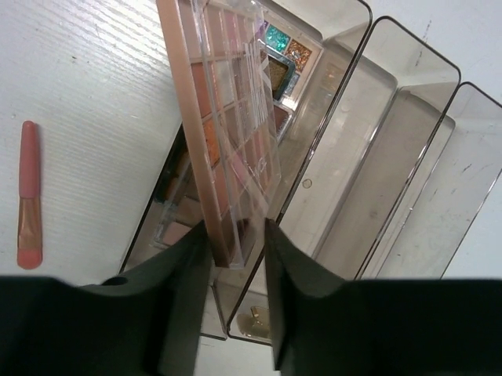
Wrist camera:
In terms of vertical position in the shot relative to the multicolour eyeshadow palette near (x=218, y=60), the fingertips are further down.
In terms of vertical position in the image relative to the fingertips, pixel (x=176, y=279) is further down.
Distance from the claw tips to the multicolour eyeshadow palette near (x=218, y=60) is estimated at 3.0 in.
